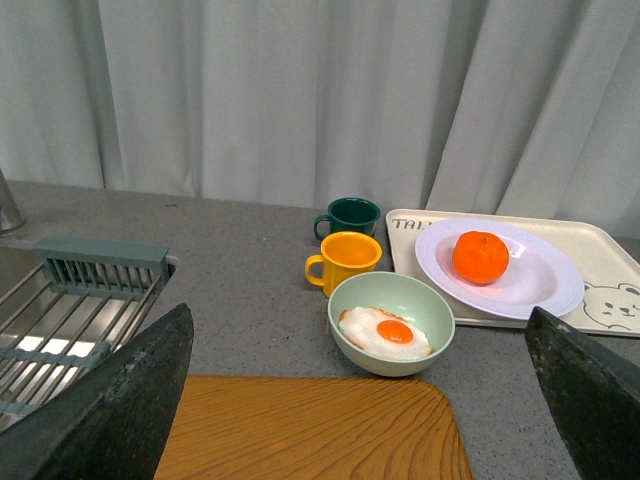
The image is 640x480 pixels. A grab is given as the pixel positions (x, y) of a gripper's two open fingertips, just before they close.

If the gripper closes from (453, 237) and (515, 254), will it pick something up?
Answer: No

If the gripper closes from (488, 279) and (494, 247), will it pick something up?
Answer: Yes

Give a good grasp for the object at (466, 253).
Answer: [[447, 251], [513, 267]]

